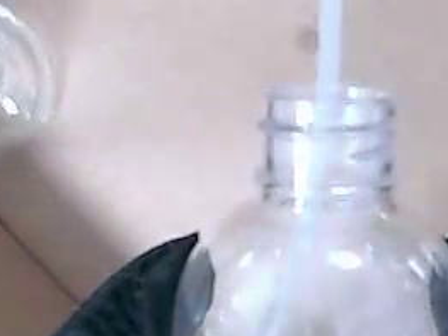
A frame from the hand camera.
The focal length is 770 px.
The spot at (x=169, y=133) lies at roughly 20.4 cm from the camera.
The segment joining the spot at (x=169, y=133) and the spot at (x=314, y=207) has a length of 9.6 cm.
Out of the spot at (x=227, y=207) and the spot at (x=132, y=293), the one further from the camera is the spot at (x=227, y=207).
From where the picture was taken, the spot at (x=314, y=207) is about 11.3 cm away.
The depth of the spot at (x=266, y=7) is 18.4 cm.
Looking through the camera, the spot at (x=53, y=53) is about 20.5 cm away.
